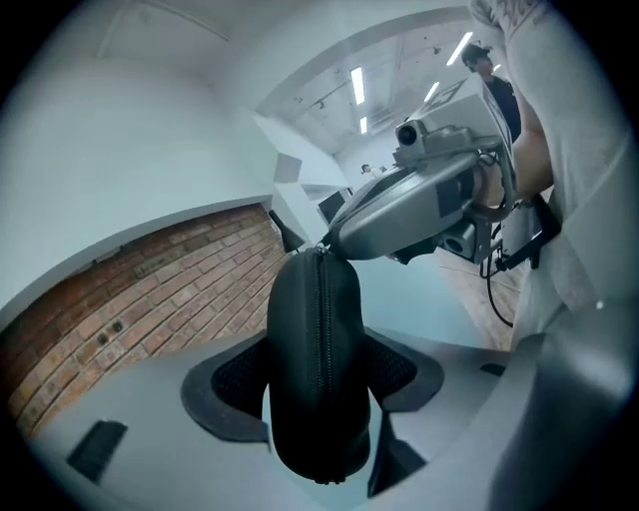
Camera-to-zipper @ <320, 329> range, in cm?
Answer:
8.1
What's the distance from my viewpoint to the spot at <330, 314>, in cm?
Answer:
8.6
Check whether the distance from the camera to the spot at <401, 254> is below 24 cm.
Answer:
Yes
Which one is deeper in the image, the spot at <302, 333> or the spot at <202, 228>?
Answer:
spot at <202, 228>
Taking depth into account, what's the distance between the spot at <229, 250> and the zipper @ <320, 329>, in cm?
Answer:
83.6
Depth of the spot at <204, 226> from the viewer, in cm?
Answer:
67.9
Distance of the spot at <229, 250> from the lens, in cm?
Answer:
76.1
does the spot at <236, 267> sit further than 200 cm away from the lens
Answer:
No
